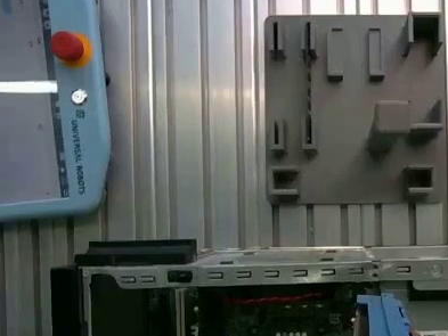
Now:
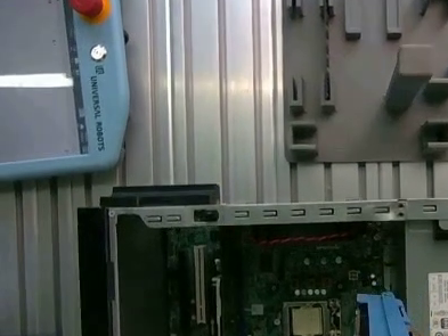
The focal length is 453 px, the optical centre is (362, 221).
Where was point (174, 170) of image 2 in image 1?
[157, 209]
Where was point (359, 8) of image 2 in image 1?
[342, 50]
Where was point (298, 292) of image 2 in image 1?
[279, 334]
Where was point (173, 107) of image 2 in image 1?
[156, 146]
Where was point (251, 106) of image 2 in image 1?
[233, 144]
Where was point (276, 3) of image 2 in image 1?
[258, 42]
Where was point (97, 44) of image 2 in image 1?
[78, 89]
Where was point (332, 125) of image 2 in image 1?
[314, 168]
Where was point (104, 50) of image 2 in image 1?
[85, 94]
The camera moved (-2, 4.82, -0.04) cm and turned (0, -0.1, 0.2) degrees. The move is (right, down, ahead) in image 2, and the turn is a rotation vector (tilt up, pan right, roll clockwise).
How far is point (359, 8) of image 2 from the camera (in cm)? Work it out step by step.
Same point in image 1: (342, 50)
Lens distortion: small
Without the rotation = (342, 50) rotated by (0, 0.1, -0.2) degrees = (342, 50)
Disparity in y = 50 - 8 = 42 px
Pixels from centre = 50 - 221 = -171 px
Depth = (focal length * move down - pixels from centre * move ahead) / disparity = (453 * 4.82 - (-171) * (-0.04)) / 42 = (2183.46 - 6.84) / 42 = 2176.62 / 42 = 51.8 cm
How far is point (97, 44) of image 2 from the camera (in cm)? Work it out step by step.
Same point in image 1: (78, 89)
Lens distortion: small
Without the rotation = (78, 89) rotated by (0, 0.1, -0.2) degrees = (79, 90)
Disparity in y = 90 - 44 = 46 px
Pixels from centre = 90 - 221 = -131 px
Depth = (focal length * move down - pixels from centre * move ahead) / disparity = (453 * 4.82 - (-131) * (-0.04)) / 46 = (2183.46 - 5.24) / 46 = 2178.22 / 46 = 47.4 cm
